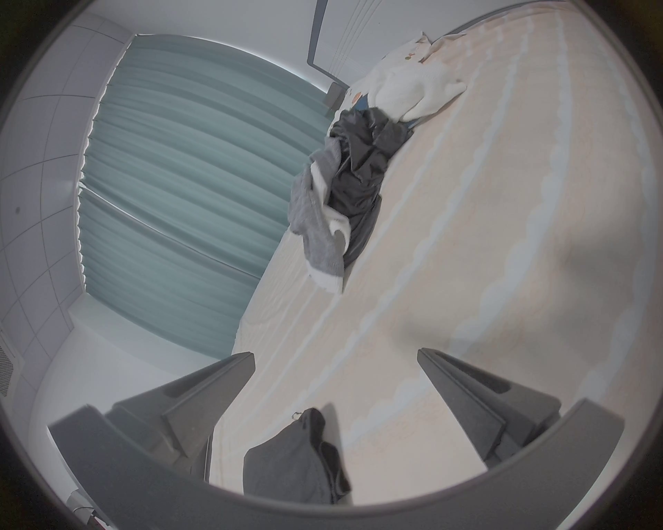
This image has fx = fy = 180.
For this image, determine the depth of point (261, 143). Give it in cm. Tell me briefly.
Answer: Close to 116.9 centimeters.
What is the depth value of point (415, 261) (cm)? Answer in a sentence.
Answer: It's 15.3 centimeters away.
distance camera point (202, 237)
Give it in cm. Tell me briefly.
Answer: Roughly 141.0 centimeters.
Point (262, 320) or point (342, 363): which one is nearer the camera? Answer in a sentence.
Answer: Point (342, 363) is closer.
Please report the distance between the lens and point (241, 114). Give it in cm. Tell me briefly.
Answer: Close to 101.7 centimeters.
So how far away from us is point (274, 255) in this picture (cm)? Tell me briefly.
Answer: 116.6 centimeters from the camera.
